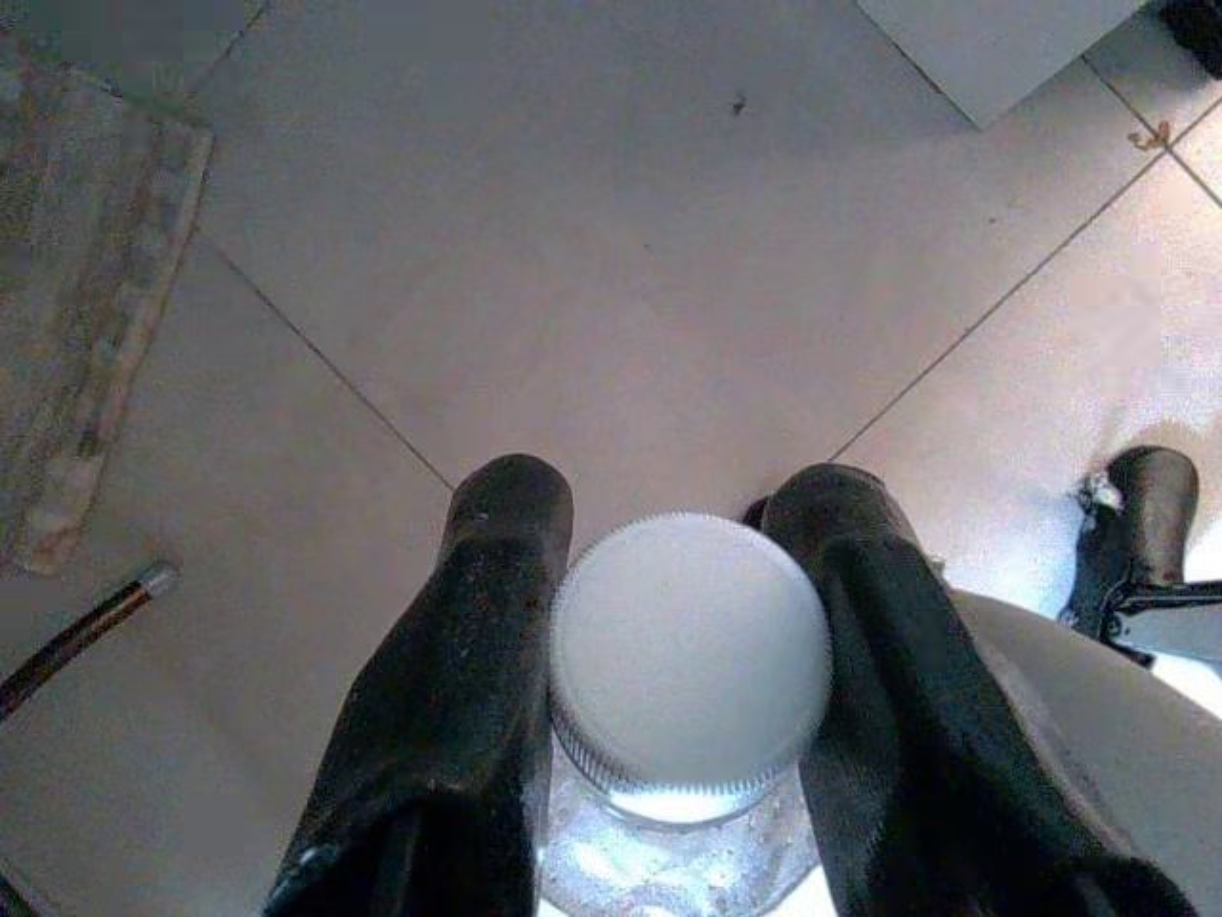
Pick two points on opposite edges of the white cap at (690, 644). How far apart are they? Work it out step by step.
Physical size ~ 2.9 cm
Endpoints: (690, 514), (690, 822)
Apparent size = 822 - 514 = 308 px
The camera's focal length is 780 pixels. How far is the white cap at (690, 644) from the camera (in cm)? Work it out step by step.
Depth = focal length * physical size / apparent size = 780 * 2.9 / 308 = 7.3 cm
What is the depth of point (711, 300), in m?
0.616
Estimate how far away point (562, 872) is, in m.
0.089
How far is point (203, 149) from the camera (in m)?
0.656
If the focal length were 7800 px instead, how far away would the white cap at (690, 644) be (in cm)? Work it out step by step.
Depth = focal length * physical size / apparent size = 7800 * 2.9 / 308 = 73.4 cm
